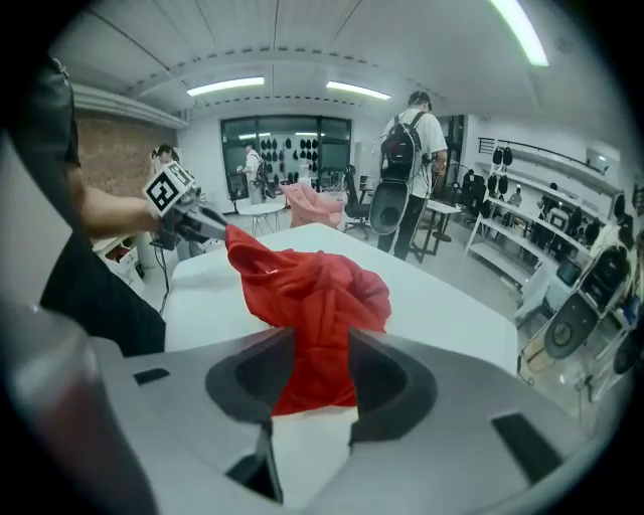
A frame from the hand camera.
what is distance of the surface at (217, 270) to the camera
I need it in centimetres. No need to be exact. Roughly 39 centimetres.
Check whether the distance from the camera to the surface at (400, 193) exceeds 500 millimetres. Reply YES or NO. YES.
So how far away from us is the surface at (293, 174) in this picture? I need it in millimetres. Roughly 4013 millimetres.
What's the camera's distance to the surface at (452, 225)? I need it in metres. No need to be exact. Roughly 3.18 metres.
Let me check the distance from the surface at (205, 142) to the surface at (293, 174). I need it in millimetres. Roughly 2518 millimetres.
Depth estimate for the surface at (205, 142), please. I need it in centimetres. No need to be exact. Roughly 273 centimetres.
